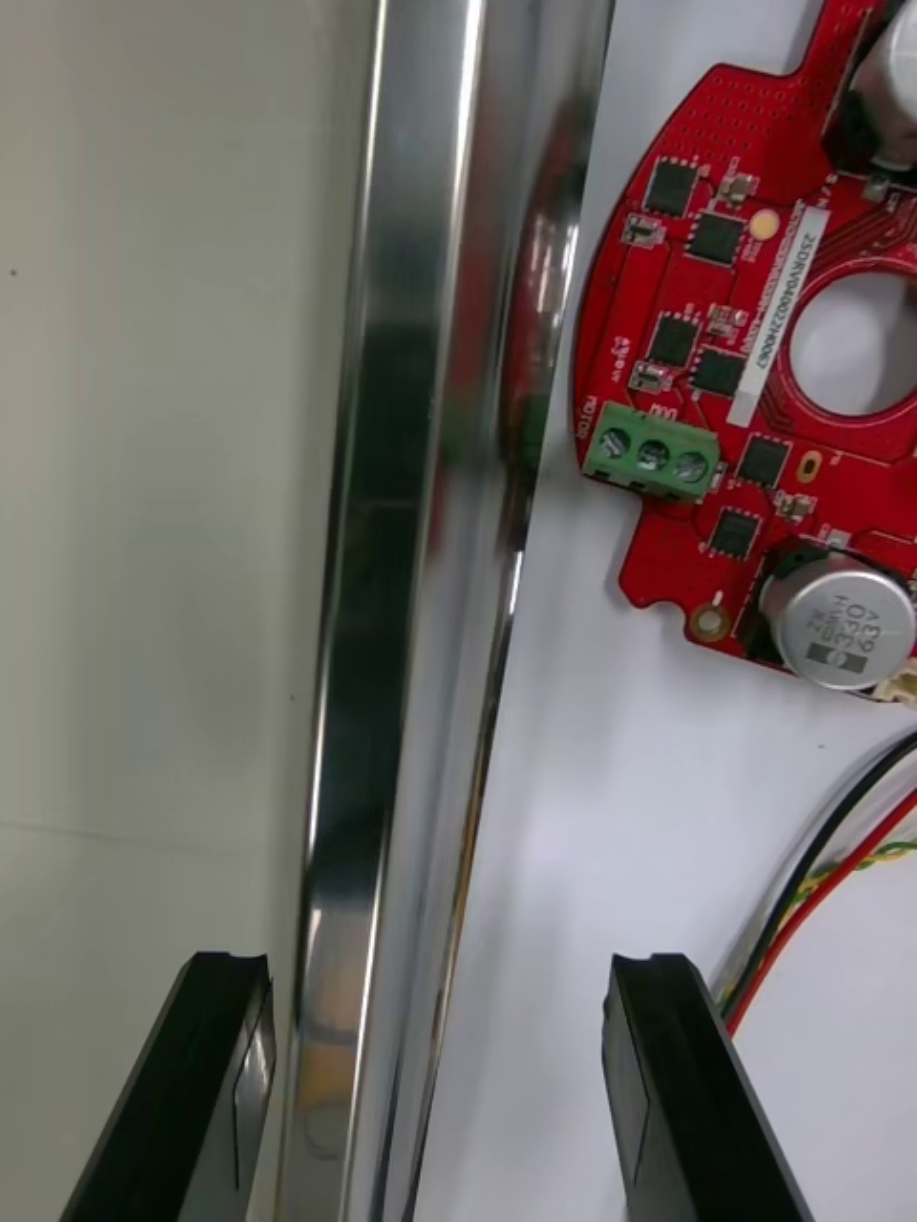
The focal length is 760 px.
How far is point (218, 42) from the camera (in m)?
0.10
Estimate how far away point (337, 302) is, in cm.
10.7
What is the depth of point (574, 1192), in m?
0.15
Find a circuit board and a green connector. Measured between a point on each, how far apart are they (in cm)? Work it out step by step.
Circuit board: at (682, 371), depth ~ 10.3 cm
Green connector: at (640, 451), depth ~ 9.4 cm
Gap across the image ~ 1.5 cm
Depth gap = 10.3 - 9.4 = 0.9 cm
Straight-line distance = sqrt(gap across the image**2 + depth gap**2) = sqrt(1.5**2 + 0.9**2) = 1.7 cm
